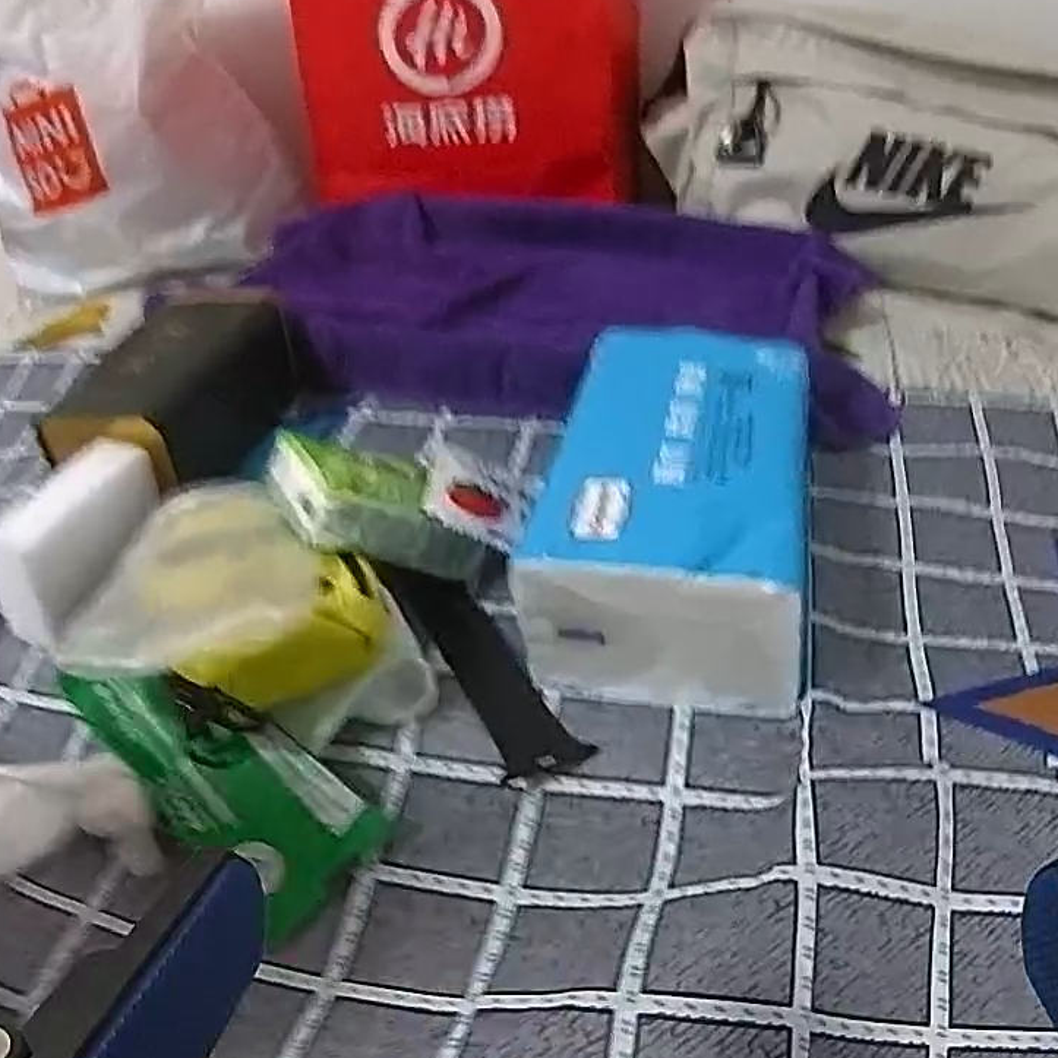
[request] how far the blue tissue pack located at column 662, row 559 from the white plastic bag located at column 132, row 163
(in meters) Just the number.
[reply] 0.507
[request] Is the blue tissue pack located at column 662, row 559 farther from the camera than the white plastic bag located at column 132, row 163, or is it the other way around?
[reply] white plastic bag
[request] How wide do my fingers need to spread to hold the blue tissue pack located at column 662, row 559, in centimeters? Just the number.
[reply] 8.5
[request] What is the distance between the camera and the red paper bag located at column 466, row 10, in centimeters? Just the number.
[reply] 48.9
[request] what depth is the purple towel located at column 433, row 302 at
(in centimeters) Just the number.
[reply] 50.7
